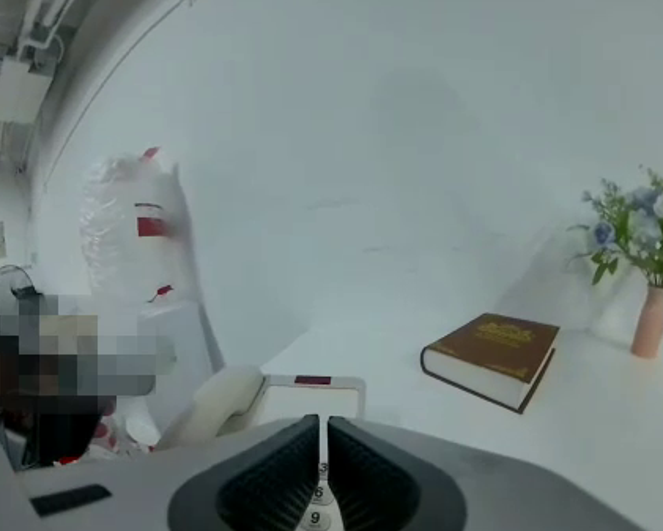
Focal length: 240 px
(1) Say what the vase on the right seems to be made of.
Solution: It seems to be made of ceramic.
(2) If you measured from the camera, would the spot at (531, 232) or the spot at (216, 391) be closer?
Solution: The spot at (216, 391), by the look of it.
(3) From where the camera sits, does the spot at (260, 104) lie nearer than the handset @ (216, 401)? Answer yes or no.
Solution: no
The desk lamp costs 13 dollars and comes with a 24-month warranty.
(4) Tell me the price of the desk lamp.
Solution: 13 dollars
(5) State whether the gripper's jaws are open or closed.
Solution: The jaws are slightly open, with a narrow gap between them.
(6) How much distance lies between the spot at (260, 104) and the handset @ (216, 401), point to point?
Solution: Close to 710 mm.
(7) Report the depth value at the spot at (449, 423).
Solution: 228 mm from the camera.
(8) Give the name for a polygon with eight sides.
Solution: An octagon
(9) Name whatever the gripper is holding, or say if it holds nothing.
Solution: Nothing
